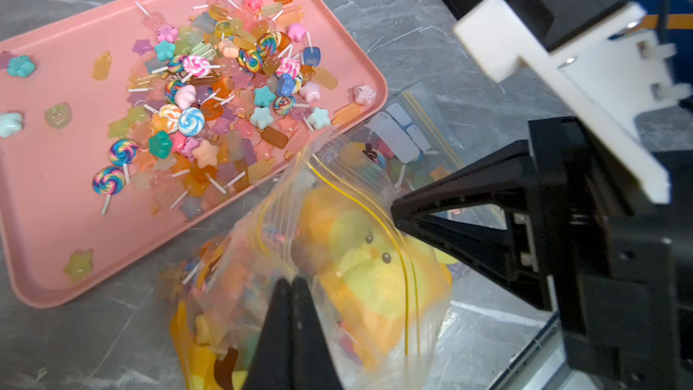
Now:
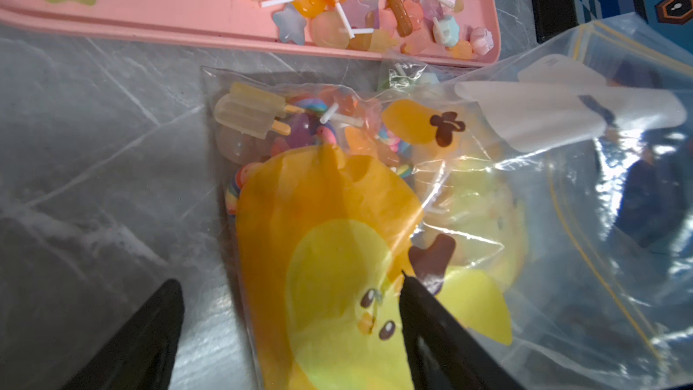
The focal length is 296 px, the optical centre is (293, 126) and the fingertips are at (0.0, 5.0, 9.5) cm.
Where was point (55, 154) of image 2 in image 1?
[95, 348]
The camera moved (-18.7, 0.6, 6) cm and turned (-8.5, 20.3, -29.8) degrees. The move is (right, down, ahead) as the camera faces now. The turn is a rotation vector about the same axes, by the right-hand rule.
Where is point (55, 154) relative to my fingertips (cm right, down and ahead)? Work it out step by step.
Match in image 1: (95, 348)
Lens distortion: small
Without the rotation = (95, 348) rotated by (8.5, -20.3, 29.8) degrees = (-207, 171)
Parallax in x = -207 - 55 = -262 px
Pixels from centre = -207 - 293 = -500 px
Depth = (focal length × move right - pixels from centre × move ahead) / parallax = (296 × (-18.7) - (-500) × 6) / (-262) = (-5535.2 - (-3000)) / (-262) = -2535.2 / (-262) = 9.7 cm
Right of the camera = (x - centre x) × depth / focal length = (55 - 293) × 9.7 / 296 = -7.8 cm
Down from the camera = (y - centre y) × depth / focal length = (154 - 126) × 9.7 / 296 = 0.9 cm
Offset = (right, down, depth) - fingertips = (-7.8, 0.9, 9.7) - (0.0, 5.0, 9.5) = (-7.8, -4.1, 0.2) cm
Would closing now pinch that exact spot? no
